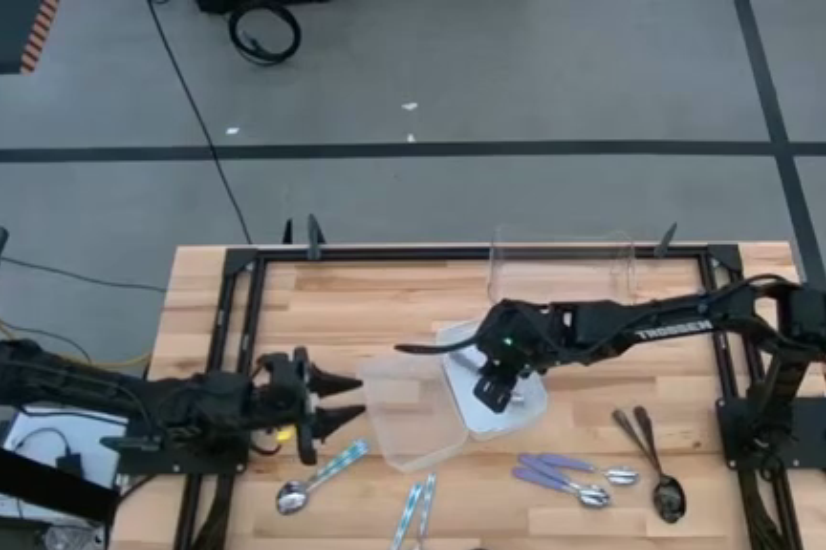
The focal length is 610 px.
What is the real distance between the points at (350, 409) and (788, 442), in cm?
66.8
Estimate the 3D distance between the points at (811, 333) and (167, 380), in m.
0.82
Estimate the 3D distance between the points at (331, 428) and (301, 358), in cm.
11.7
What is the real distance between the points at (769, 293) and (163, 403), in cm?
80.0
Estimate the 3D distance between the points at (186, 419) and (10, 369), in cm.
24.1
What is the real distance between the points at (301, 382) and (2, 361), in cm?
39.0
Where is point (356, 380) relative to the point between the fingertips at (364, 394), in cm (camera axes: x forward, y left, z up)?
0.8, 1.3, 1.9
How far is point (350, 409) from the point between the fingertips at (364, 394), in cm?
3.7
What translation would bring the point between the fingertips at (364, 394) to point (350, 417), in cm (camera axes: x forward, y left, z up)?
-2.1, 1.6, -3.1
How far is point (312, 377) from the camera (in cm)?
90.2
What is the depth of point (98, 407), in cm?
86.2
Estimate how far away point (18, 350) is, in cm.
82.9
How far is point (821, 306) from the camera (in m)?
0.69
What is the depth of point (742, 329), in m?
0.70
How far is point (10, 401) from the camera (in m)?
0.81
